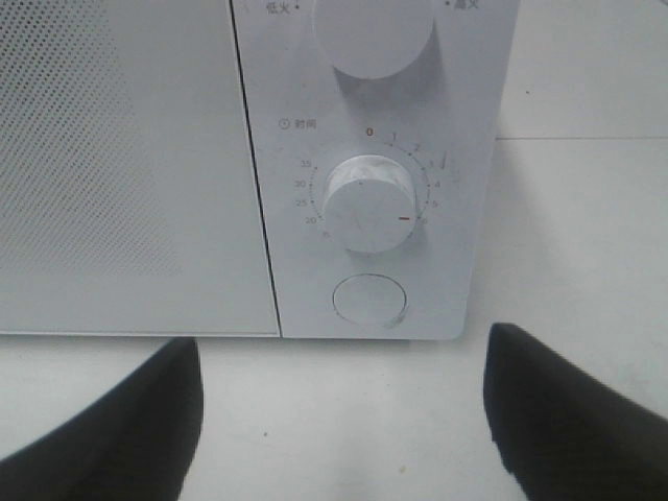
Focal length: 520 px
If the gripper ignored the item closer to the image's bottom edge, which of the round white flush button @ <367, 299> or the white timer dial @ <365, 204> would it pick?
The white timer dial
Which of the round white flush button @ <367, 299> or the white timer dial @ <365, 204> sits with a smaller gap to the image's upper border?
The white timer dial
